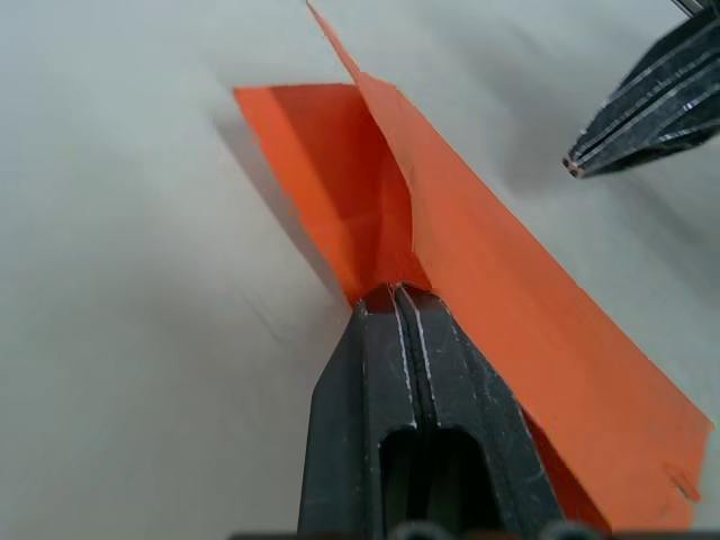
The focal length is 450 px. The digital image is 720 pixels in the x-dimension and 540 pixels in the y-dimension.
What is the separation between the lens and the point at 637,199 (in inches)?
6.77

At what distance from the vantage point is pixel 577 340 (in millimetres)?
119

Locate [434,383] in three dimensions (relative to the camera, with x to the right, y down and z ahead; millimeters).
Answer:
(11, 16, 63)

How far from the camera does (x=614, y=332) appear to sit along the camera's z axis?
0.426ft

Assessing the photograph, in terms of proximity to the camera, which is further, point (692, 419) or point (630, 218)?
point (630, 218)

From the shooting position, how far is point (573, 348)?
11.7cm

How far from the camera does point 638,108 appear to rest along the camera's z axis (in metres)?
0.121

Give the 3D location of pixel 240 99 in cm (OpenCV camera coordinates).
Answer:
(-3.5, -5.0, 13.0)

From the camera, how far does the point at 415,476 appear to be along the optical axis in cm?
6.0

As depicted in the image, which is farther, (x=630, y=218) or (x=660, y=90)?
(x=630, y=218)

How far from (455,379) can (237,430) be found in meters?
0.045

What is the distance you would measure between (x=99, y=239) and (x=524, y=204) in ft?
0.418

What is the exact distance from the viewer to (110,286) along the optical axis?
0.096 metres

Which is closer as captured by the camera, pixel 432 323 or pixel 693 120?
pixel 432 323

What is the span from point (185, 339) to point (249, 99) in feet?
0.246

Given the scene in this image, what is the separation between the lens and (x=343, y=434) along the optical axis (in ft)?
0.189

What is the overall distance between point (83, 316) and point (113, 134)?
0.178ft

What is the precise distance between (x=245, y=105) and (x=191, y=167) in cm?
2.6

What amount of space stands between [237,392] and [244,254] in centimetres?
3.4

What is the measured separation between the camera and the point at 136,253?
0.332ft

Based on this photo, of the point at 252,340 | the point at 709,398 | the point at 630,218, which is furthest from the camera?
the point at 630,218

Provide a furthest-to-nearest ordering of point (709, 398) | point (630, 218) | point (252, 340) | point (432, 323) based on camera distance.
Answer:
1. point (630, 218)
2. point (709, 398)
3. point (252, 340)
4. point (432, 323)

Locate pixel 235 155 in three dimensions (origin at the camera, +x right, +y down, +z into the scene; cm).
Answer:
(-3.4, -3.2, 12.3)
